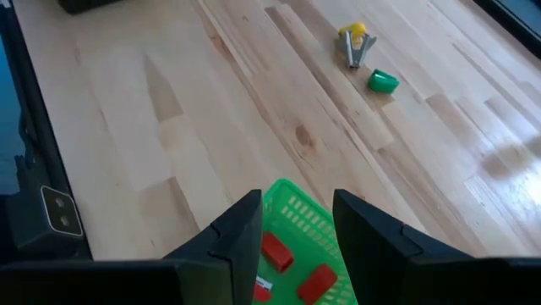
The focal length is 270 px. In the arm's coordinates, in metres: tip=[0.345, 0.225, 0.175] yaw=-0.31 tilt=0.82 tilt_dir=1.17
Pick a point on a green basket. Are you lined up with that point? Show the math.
Green basket: pixel (297, 220)
Spot straight below the gripper: (269, 249)
Error right in the image ≈ 0.028 m
Error up in the image ≈ 0.029 m
Image right, in the arm's axes = (cos(yaw), sin(yaw)) = (cos(-0.31), sin(-0.31)) = (0.952, -0.305)
Image up, in the arm's axes = (-sin(yaw), cos(yaw)) = (0.305, 0.952)
Move = error right * image right + error up * image up = 0.028 * (0.952, -0.305) + 0.029 * (0.305, 0.952) = (0.036, 0.019) m
Target = tip + move = (0.345, 0.225) + (0.036, 0.019) = (0.381, 0.244) m
Length of the move = sqrt(0.036^2 + 0.019^2) = 0.041 m
Lined up (within 0.02 m)? 0.041 >= 0.02, so no
